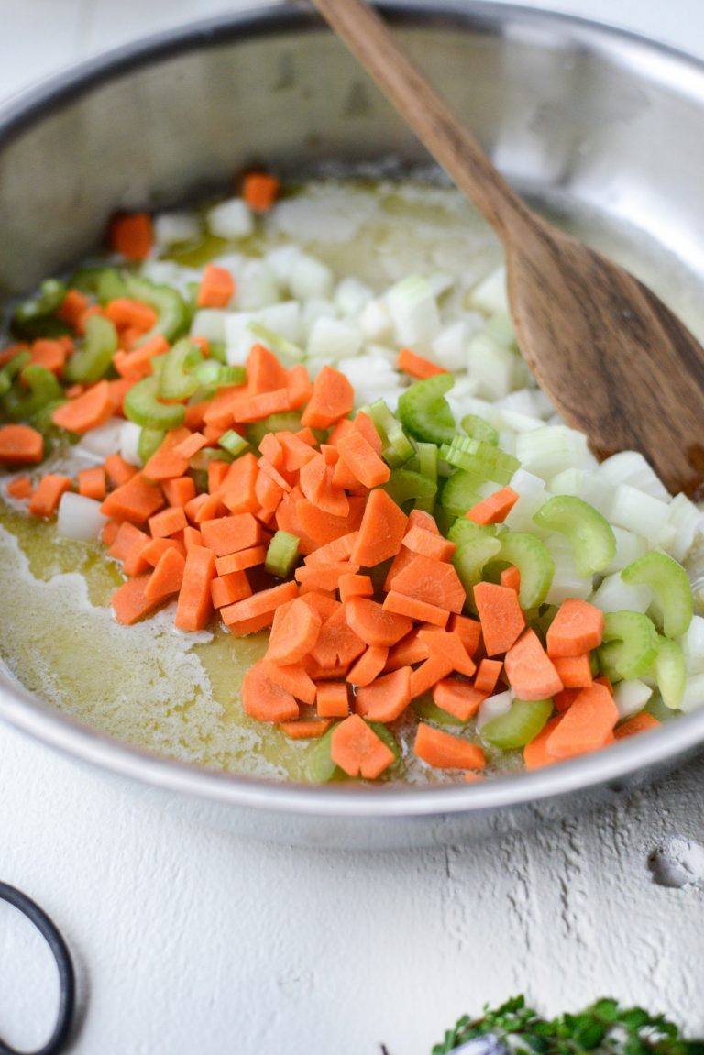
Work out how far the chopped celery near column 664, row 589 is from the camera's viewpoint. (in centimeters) 50.4 centimeters.
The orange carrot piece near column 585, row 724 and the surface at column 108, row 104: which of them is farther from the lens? The surface at column 108, row 104.
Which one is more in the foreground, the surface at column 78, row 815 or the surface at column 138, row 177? The surface at column 78, row 815.
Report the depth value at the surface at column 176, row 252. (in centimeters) 67.4 centimeters.
